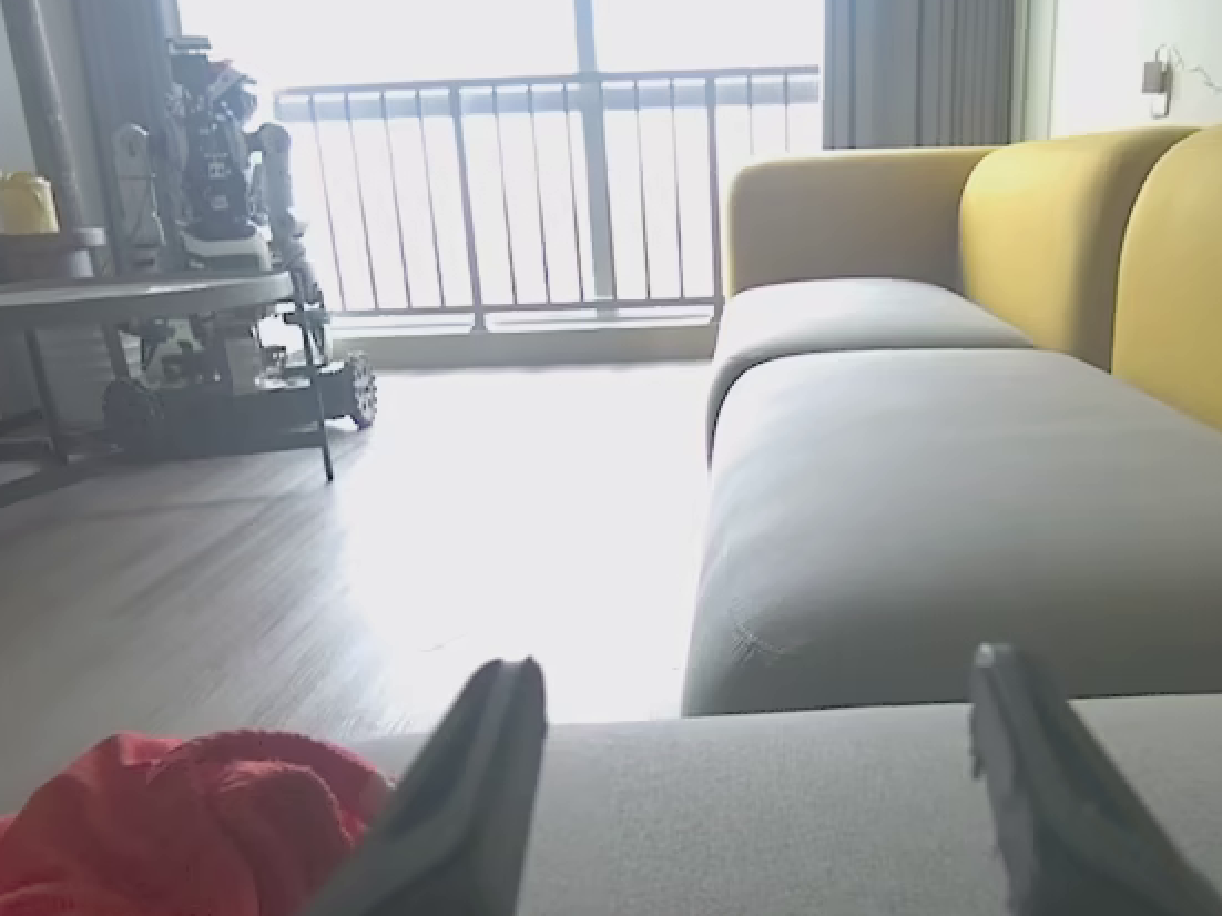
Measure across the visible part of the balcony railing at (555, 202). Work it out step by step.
Actual span ≈ 81.0 cm
Edges: (550, 79), (560, 309)
Span in the image = sqrt((560 - 550)^2 + (309 - 79)^2) = 230 px
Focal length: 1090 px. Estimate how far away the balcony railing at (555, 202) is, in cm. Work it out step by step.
Depth = focal length * actual span / span in the image = 1090 * 81.0 / 230 = 383.9 cm
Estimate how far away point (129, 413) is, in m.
2.81
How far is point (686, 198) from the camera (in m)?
4.01
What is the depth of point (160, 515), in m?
2.31
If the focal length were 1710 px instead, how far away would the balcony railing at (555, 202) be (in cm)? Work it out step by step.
Depth = focal length * actual span / span in the image = 1710 * 81.0 / 230 = 602.2 cm
